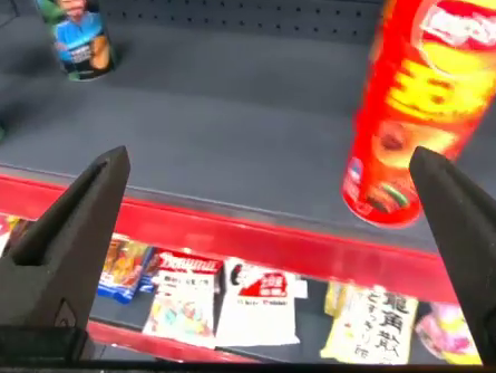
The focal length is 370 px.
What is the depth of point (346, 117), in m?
0.37
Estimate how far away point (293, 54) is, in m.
0.46
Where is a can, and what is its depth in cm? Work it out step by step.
Position in the image: (68, 9)
Edges: (50, 30), (98, 11)
Size in the image = sqrt((98 - 50)**2 + (30 - 11)**2) = 52 px
Actual size ~ 5.2 cm
Depth = focal length * actual size / size in the image = 370 * 5.2 / 52 = 37.0 cm
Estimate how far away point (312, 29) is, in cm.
47.3
